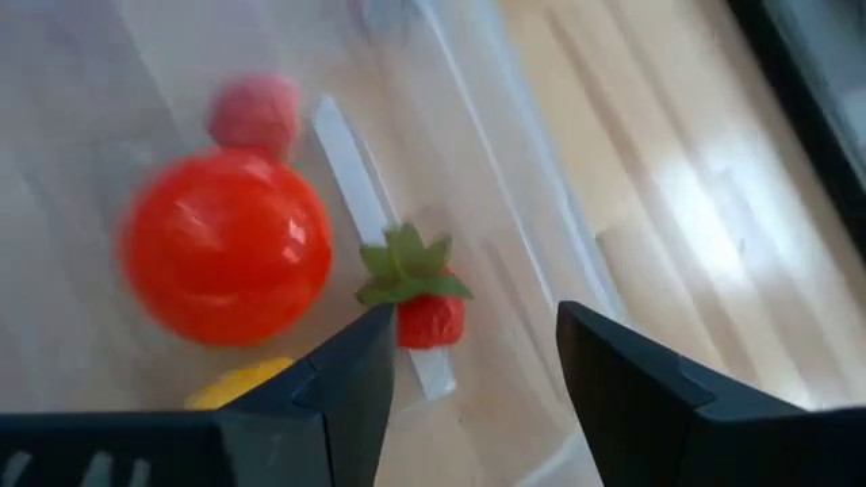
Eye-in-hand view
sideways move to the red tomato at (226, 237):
66 millimetres left
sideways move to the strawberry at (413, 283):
20 millimetres left
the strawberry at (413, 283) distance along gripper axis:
40 millimetres
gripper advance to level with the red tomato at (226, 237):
9 millimetres
